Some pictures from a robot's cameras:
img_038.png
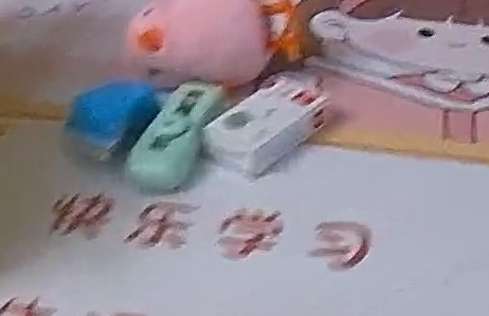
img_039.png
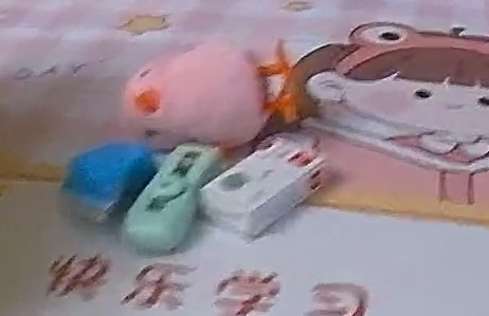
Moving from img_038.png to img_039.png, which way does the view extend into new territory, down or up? up
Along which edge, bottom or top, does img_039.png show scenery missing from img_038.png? top
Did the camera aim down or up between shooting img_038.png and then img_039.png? up
